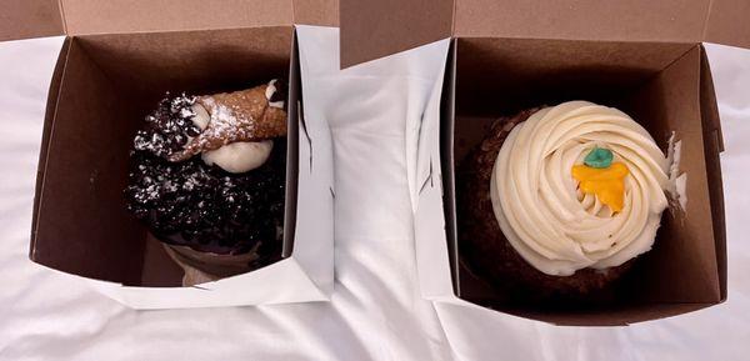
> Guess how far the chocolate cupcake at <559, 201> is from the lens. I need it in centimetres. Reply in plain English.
The distance from the camera to the chocolate cupcake at <559, 201> is 36.7 cm.
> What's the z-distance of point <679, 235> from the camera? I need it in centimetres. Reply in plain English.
From the lens, point <679, 235> is about 38.0 cm away.
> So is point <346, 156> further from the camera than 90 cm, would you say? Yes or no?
no
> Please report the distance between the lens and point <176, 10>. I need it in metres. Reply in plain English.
The distance from the camera to point <176, 10> is 0.356 m.
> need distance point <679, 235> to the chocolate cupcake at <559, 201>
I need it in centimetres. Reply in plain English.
The actual distance between point <679, 235> and the chocolate cupcake at <559, 201> is close to 5.3 cm.
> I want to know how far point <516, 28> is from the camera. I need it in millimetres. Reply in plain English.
In this image, the depth of point <516, 28> is roughly 358 mm.
